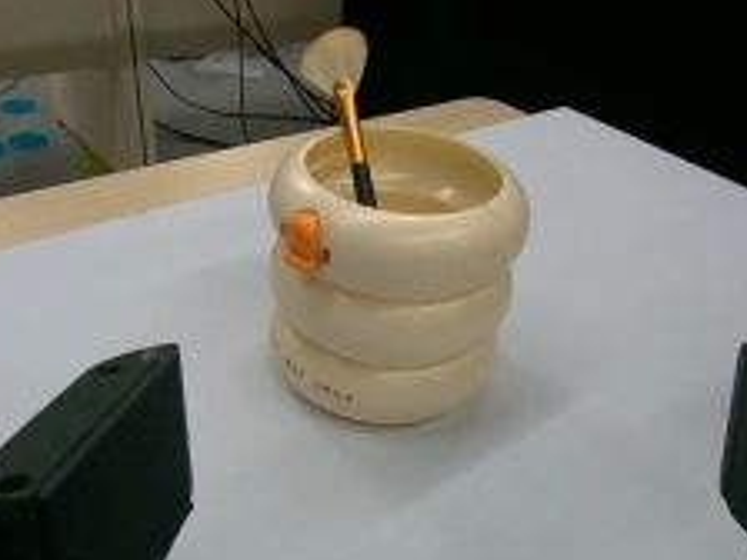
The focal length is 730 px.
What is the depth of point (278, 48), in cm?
179.6
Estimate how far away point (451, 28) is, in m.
1.372
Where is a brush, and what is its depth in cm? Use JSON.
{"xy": [345, 98], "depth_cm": 28.8}
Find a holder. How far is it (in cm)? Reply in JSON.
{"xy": [398, 275], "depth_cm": 25.5}
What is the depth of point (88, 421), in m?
0.075
